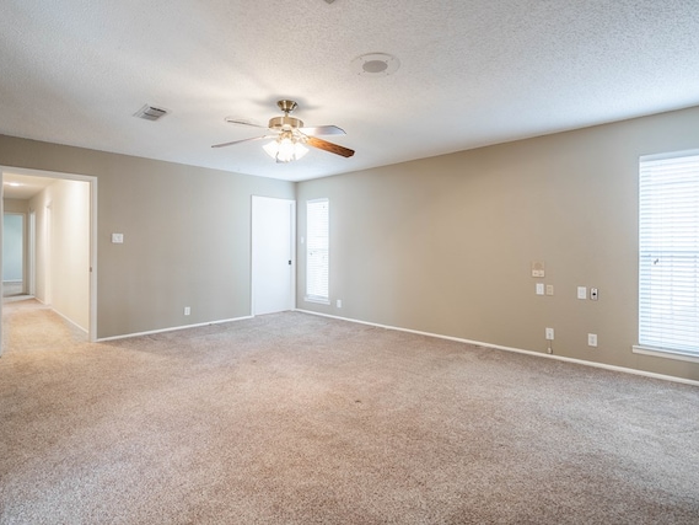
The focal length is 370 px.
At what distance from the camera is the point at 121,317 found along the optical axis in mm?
5181

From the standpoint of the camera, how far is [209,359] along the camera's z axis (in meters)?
4.21

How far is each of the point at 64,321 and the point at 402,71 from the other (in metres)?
6.80

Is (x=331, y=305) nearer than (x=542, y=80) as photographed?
No

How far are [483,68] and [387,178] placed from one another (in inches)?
125

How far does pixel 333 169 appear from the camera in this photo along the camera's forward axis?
607 centimetres

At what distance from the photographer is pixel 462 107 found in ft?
11.1

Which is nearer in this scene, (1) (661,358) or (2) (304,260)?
(1) (661,358)

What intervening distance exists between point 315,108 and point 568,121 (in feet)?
8.35

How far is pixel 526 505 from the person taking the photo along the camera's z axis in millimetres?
1814

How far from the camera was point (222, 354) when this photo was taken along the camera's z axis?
4.40 meters

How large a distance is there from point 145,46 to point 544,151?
3.95 metres

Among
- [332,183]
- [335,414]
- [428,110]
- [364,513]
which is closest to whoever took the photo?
[364,513]

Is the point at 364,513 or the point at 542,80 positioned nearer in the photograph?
the point at 364,513

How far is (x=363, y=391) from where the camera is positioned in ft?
10.7

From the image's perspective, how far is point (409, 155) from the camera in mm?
5193

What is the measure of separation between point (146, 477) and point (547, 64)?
3630mm

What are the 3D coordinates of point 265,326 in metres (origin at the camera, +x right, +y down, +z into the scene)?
(-1.31, 1.00, 5.89)

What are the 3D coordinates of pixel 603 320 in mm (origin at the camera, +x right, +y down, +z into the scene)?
(2655, 602, 3828)

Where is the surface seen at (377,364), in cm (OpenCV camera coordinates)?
(31, 110, 403)

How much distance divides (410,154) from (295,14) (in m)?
3.26

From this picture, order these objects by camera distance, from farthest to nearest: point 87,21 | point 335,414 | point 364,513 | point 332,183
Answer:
point 332,183 → point 335,414 → point 87,21 → point 364,513

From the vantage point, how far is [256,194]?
6636 millimetres
